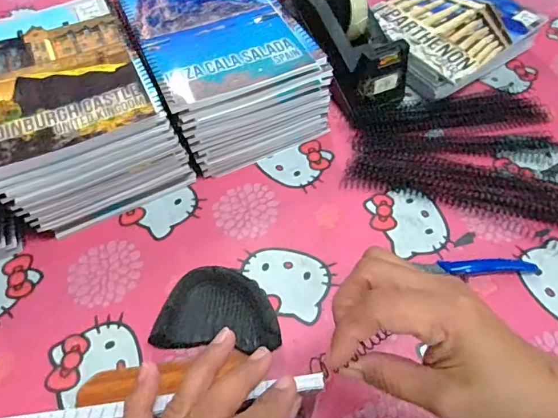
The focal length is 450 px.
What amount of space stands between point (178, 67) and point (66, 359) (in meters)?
0.270

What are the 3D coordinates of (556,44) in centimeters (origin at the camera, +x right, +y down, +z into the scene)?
(39.5, -23.6, 61.1)

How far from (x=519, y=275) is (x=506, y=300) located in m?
0.031

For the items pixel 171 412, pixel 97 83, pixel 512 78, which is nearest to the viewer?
pixel 171 412

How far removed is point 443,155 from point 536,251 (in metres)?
0.132

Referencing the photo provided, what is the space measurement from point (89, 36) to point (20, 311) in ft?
0.871

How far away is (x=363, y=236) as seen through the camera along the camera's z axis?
45.8 cm

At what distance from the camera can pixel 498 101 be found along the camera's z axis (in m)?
0.552

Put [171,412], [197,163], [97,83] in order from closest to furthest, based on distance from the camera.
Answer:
[171,412], [97,83], [197,163]

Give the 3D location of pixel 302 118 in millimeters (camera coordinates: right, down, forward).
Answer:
(26, -101, 484)

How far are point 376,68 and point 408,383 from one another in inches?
13.36

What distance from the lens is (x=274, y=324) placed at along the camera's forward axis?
397 mm

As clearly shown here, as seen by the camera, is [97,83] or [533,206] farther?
[533,206]

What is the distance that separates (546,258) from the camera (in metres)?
0.446

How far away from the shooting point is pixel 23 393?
38.0 centimetres

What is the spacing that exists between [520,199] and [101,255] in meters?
0.428

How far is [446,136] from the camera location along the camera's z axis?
1.703 ft

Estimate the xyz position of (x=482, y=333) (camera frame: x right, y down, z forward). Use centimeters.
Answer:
(9.6, 5.7, 22.0)

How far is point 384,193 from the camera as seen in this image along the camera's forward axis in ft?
1.578

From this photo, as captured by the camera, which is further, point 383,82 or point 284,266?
point 383,82

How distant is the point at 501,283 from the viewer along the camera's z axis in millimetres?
435

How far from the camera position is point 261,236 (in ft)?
1.492

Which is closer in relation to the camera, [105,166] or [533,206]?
[105,166]
